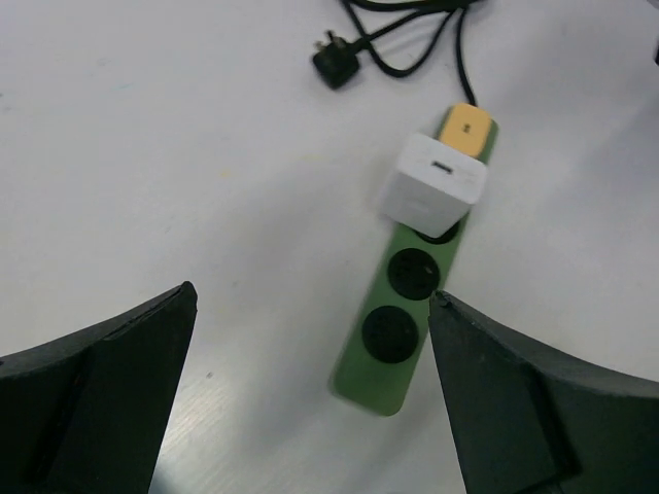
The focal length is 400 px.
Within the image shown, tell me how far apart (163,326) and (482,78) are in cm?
38.0

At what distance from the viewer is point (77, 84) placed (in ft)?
1.098

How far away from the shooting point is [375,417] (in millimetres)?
268

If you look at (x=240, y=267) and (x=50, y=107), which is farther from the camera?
(x=50, y=107)

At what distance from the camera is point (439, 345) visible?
0.135m

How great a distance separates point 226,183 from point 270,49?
145 millimetres

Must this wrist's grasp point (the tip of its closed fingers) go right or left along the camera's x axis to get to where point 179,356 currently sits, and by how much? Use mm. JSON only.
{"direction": "left", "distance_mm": 44}

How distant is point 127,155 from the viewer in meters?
0.317

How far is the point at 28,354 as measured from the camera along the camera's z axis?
3.34 inches

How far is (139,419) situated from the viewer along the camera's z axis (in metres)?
0.106

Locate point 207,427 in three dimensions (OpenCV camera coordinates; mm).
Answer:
(-77, 113, 255)

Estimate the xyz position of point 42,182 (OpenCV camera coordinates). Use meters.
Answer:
(-0.216, -0.051, 0.301)

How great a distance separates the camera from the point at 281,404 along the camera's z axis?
265 mm

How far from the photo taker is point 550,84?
392 mm

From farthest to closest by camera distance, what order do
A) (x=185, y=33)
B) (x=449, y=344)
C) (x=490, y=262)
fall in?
1. (x=185, y=33)
2. (x=490, y=262)
3. (x=449, y=344)

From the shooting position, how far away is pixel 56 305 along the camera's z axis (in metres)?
0.271

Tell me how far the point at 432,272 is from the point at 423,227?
0.031m

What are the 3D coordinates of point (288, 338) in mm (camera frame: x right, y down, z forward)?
(-27, 61, 280)

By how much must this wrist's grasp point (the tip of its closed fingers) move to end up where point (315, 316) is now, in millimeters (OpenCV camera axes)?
(-3, 30, 138)

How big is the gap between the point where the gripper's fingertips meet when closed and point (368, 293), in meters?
0.130

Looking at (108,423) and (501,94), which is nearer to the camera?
(108,423)

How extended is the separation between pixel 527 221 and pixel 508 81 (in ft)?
0.490

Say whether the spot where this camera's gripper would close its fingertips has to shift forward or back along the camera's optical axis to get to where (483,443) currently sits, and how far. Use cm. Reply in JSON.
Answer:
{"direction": "back", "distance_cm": 5.3}

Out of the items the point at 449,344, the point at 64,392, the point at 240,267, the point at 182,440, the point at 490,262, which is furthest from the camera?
the point at 490,262

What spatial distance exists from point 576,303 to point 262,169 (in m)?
0.269

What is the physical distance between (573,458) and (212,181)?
29.7cm

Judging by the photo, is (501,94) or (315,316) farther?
(501,94)
